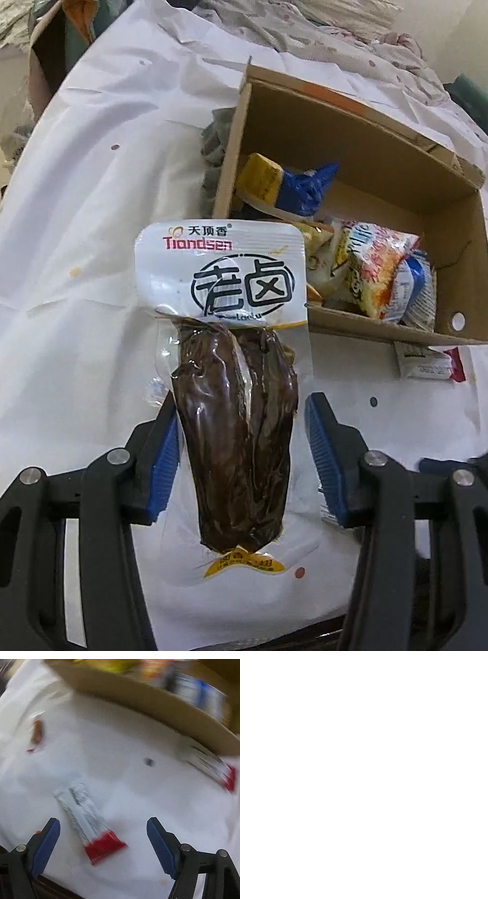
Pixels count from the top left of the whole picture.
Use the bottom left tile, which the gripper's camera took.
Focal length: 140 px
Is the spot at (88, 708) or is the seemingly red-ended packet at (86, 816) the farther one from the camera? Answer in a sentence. Seen from the camera, of the spot at (88, 708) and the seemingly red-ended packet at (86, 816) the further one is the spot at (88, 708).
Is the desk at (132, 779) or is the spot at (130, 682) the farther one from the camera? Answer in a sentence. Seen from the camera, of the desk at (132, 779) and the spot at (130, 682) the further one is the desk at (132, 779).
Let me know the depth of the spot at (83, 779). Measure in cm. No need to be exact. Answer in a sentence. The spot at (83, 779) is at a depth of 17 centimetres.
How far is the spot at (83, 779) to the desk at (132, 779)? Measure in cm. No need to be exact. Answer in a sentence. The distance separating the spot at (83, 779) and the desk at (132, 779) is roughly 6 centimetres.
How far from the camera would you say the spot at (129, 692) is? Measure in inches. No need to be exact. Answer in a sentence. From the viewpoint of this photo, the spot at (129, 692) is 6 inches away.
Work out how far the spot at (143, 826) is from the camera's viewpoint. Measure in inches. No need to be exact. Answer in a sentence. The z-distance from the camera to the spot at (143, 826) is 6 inches.
